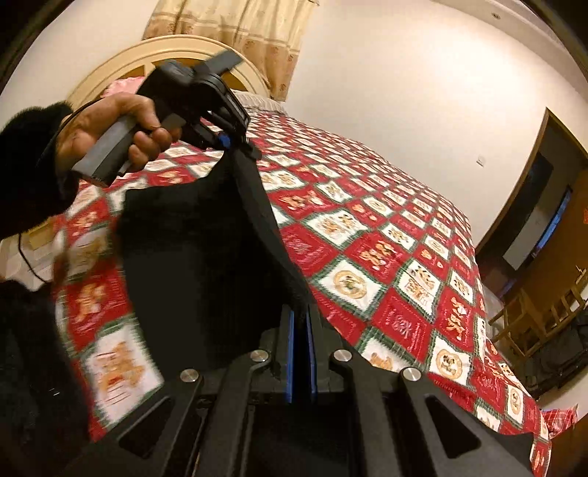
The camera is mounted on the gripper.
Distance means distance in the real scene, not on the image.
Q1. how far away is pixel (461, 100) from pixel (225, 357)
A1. 247.5 centimetres

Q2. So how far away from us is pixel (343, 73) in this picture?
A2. 171.4 centimetres

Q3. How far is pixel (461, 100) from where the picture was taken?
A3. 130.5 centimetres

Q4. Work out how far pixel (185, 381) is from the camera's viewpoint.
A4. 5.9 centimetres

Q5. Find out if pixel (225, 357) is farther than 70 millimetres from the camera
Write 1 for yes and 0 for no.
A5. 1

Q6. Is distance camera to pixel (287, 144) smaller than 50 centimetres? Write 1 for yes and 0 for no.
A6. 0

